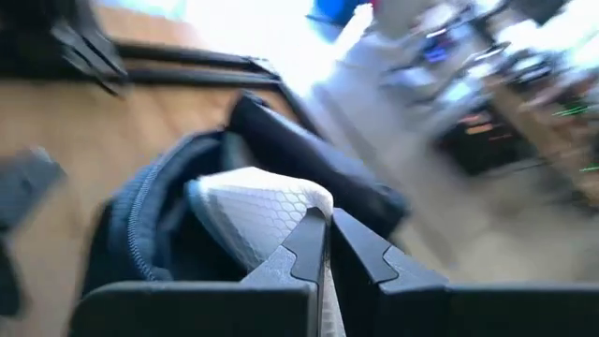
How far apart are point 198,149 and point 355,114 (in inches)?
99.06

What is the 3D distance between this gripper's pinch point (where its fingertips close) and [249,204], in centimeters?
3.4

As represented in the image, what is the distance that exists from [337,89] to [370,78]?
0.774 metres

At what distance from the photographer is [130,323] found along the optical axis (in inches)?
1.37

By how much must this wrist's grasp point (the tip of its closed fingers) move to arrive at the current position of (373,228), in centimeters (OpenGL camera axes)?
(6.5, -4.1, -19.8)

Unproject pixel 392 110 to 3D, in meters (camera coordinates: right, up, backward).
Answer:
(0.976, 0.613, -3.152)

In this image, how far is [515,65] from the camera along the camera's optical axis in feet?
9.510

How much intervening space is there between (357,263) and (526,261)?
10.622 ft

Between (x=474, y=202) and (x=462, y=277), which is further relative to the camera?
(x=474, y=202)

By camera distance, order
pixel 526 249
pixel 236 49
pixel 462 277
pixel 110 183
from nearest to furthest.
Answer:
1. pixel 110 183
2. pixel 236 49
3. pixel 462 277
4. pixel 526 249

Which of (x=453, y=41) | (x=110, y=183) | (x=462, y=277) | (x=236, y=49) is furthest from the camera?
(x=453, y=41)

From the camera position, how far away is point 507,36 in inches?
117.08

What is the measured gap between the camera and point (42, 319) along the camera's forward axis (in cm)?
23.1

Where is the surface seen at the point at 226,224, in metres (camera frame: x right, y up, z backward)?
(-0.030, -0.023, -0.127)

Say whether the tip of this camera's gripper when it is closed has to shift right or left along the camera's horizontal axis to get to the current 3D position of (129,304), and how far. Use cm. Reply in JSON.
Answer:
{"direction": "left", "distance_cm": 3.0}

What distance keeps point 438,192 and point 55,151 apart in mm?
2691

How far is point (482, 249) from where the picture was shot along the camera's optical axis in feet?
7.715

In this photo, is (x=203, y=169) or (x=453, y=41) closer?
(x=203, y=169)

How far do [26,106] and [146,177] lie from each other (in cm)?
19.4

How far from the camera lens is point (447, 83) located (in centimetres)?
343.8

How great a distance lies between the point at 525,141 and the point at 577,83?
2.561 ft

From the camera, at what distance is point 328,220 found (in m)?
0.093

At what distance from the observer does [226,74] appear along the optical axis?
1.764 ft

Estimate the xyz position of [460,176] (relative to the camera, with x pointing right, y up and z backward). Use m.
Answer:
(1.598, -0.065, -2.975)

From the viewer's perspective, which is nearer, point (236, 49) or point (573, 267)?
point (236, 49)

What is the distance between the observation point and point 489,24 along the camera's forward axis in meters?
3.014

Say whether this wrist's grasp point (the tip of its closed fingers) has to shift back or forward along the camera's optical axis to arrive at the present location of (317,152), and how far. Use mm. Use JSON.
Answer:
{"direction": "forward", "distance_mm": 234}
